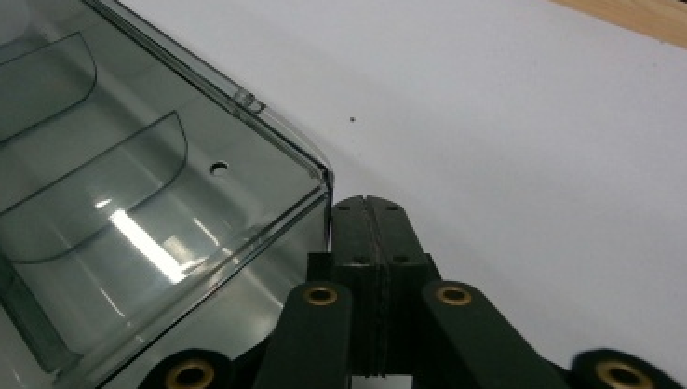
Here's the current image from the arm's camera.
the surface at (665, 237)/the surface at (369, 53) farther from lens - The surface at (369, 53).
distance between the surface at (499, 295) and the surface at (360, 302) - 5.8 centimeters.
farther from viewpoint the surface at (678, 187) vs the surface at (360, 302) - The surface at (678, 187).
